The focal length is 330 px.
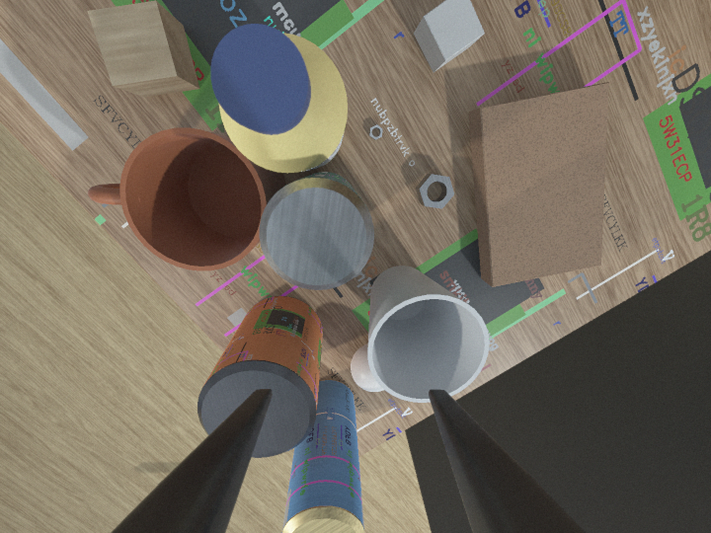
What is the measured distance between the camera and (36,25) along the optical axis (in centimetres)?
22.8

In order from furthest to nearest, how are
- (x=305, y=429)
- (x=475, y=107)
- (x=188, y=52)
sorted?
(x=475, y=107)
(x=188, y=52)
(x=305, y=429)

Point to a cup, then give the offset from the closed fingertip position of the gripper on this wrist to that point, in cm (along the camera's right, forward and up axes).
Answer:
[422,337], offset (5.9, 13.6, -0.5)

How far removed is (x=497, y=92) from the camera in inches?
10.12

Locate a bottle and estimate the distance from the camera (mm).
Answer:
(277, 98), 104 mm

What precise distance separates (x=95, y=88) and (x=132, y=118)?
0.031 m

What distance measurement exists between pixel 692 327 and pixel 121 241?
0.792 m

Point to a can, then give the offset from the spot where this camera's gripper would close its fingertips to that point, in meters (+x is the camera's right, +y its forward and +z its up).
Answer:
(317, 232), offset (-0.015, 0.005, 0.070)

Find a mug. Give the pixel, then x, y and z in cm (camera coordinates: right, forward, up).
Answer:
(193,197), at (-13.1, 26.4, 5.5)

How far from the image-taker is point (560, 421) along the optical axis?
20.91 inches

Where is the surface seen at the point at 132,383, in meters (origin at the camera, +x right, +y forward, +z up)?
(-0.933, 1.370, -0.490)

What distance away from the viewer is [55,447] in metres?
1.443

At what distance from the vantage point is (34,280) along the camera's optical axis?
1.218 metres

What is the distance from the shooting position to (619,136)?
27.2cm

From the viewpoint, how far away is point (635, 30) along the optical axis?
0.819 ft

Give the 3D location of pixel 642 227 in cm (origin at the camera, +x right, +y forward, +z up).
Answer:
(26.1, 29.7, 3.5)

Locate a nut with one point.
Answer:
(442,196)

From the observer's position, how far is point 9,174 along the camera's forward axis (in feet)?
3.630

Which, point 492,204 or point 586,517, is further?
point 586,517

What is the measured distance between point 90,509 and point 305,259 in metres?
2.208

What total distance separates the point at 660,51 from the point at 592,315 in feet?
0.741

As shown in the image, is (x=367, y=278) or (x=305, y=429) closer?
(x=305, y=429)
